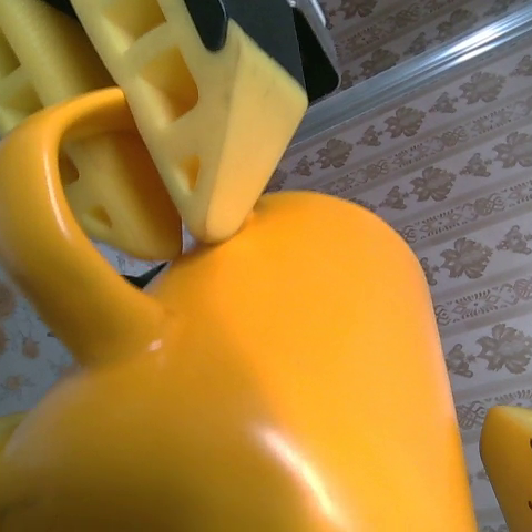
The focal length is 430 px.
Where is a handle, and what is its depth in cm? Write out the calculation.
Pixel: (101, 316)
Edges: (49, 108), (91, 363)
Span in the image = sqrt((91 - 49)**2 + (363 - 108)**2) = 258 px
Real span ~ 3.8 cm
Depth = focal length * real span / span in the image = 430 * 3.8 / 258 = 6.3 cm
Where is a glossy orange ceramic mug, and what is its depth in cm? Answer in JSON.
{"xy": [264, 390], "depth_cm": 5.1}
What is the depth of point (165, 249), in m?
0.094
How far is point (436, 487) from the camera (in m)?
0.061
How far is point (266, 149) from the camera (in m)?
0.087
